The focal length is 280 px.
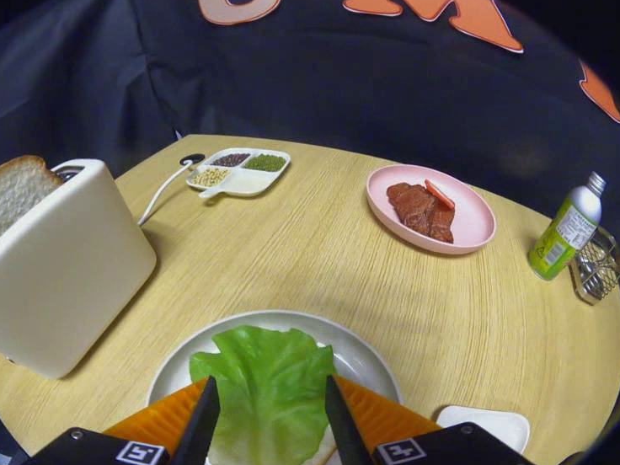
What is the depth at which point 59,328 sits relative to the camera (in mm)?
155

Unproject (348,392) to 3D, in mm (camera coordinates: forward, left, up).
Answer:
(109, -21, -85)

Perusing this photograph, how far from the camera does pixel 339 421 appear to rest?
0.302 feet

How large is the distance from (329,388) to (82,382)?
0.828 ft

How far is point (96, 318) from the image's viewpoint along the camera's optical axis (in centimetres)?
19.8

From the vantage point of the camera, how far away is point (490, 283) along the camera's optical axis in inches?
11.62

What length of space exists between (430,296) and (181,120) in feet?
3.042

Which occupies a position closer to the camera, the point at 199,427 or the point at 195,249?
the point at 199,427

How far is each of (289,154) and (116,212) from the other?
0.411m

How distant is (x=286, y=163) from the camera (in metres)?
0.489

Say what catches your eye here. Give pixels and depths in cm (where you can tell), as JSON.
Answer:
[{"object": "round wooden table", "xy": [316, 259], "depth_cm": 31.9}, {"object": "divided dish", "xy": [240, 172], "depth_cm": 45.1}, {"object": "white toaster", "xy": [50, 267], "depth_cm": 14.5}, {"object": "green bottle", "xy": [564, 229]}, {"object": "white plate", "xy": [366, 360], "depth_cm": 19.6}, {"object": "small white tray", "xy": [484, 423]}]

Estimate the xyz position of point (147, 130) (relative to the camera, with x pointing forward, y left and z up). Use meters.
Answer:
(0.760, 0.520, 0.417)

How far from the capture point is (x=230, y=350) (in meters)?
0.191

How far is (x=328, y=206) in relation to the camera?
1.330 ft

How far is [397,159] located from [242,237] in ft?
1.497

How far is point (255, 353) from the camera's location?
196mm

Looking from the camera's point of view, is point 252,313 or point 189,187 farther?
point 189,187

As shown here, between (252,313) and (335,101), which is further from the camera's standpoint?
(335,101)
